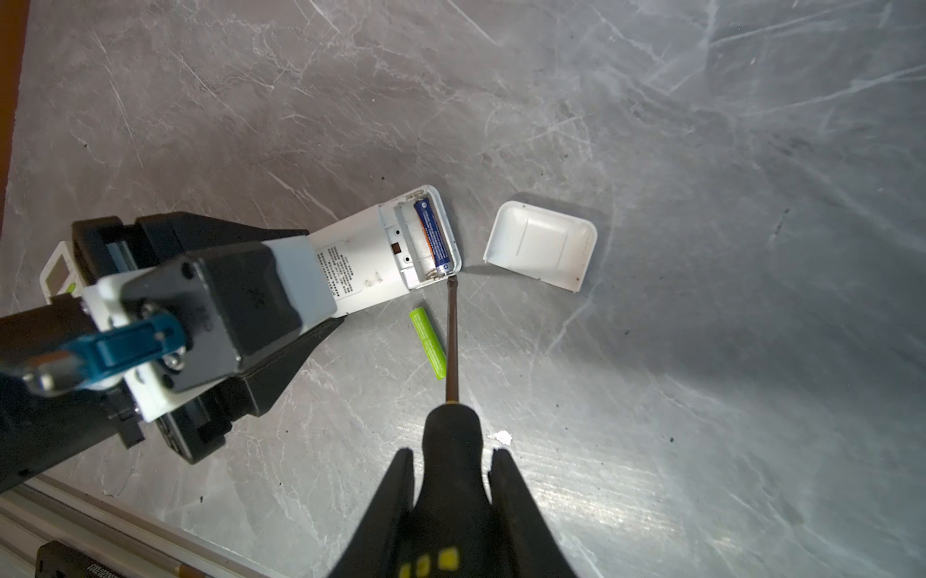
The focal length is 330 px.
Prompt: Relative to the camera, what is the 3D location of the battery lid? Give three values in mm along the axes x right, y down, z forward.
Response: (51, -19, 184)

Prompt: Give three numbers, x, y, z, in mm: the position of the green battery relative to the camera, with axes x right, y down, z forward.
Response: (-20, 21, 201)

